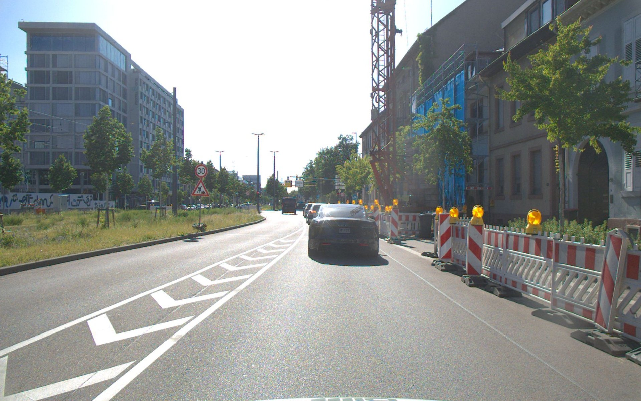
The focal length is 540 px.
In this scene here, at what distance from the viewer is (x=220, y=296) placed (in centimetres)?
872

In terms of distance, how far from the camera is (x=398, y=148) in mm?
37123

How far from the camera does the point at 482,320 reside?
7.12 meters

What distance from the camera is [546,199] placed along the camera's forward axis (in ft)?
79.8

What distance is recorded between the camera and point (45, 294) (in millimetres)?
8769

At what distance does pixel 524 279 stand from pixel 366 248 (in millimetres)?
5969

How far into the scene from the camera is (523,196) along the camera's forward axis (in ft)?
87.5

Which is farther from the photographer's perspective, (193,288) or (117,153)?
(117,153)

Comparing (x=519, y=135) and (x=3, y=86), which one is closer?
(x=3, y=86)

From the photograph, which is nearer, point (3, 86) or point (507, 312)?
point (507, 312)

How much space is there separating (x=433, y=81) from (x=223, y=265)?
2867 centimetres

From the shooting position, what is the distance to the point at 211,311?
24.5 feet

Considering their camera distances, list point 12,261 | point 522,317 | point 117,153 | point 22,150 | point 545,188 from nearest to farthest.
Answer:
1. point 522,317
2. point 12,261
3. point 22,150
4. point 545,188
5. point 117,153

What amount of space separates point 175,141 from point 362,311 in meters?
35.8

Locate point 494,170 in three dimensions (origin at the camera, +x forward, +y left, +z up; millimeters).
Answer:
(30568, -9587, 1436)

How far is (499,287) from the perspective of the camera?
9.38m

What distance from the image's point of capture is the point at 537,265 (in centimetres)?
821

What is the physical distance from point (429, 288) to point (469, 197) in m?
25.9

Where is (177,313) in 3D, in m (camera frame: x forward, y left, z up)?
(7.31, 2.02, -1.50)

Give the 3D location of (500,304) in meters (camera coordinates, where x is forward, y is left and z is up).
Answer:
(8.37, -2.72, -1.58)

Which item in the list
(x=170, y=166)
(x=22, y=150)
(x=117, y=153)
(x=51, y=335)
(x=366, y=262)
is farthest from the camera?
(x=170, y=166)

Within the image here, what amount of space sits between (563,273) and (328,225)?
7496 millimetres

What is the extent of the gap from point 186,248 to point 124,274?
19.4ft
